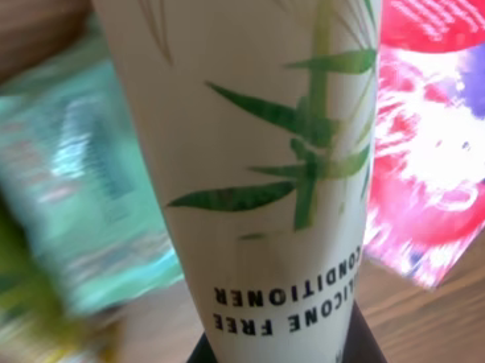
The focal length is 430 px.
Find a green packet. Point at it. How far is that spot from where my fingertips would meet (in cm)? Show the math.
Where the fingertips would meet: at (272, 318), depth ≈ 9.5 cm
Green packet: at (44, 133), depth ≈ 17.2 cm
Ahead = object depth − fingertip depth = 17.2 − 9.5 = 7.7 cm
Right of the fingertips ≈ -9.3 cm
Down from the fingertips ≈ -4.7 cm
Distance = √(ahead² + right² + down²) = √(7.7² + (-9.3)² + (-4.7)²) = 13.0 cm
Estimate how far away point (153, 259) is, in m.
0.208
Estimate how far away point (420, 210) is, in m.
0.193
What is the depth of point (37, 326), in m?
0.189
